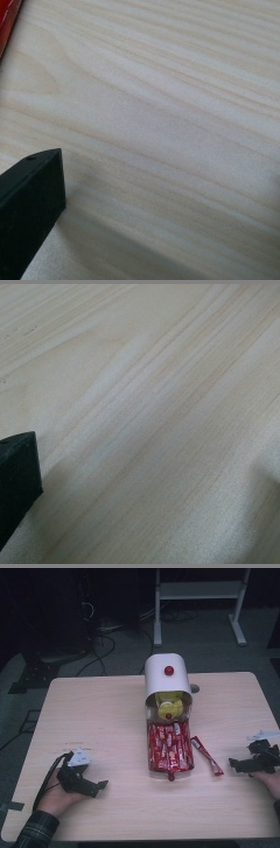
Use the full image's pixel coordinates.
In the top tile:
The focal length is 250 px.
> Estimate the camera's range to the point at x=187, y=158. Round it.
Maybe 10cm.
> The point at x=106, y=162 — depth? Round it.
Approximately 10cm.
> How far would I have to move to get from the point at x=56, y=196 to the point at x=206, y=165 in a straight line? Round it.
Roughly 6cm.
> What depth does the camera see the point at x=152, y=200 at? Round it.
Estimated at 10cm.
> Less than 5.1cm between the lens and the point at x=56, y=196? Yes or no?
No
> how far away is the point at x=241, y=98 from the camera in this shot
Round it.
Around 11cm.
